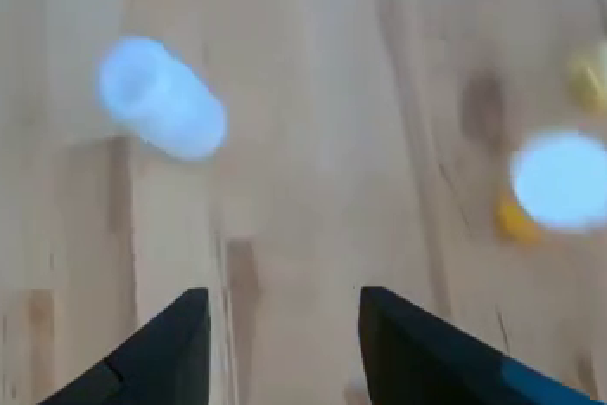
Planning a pinch grasp on the white bottle located at 163,102: how wide is it?
1) 0.03 m 2) 0.02 m
1) 0.03 m

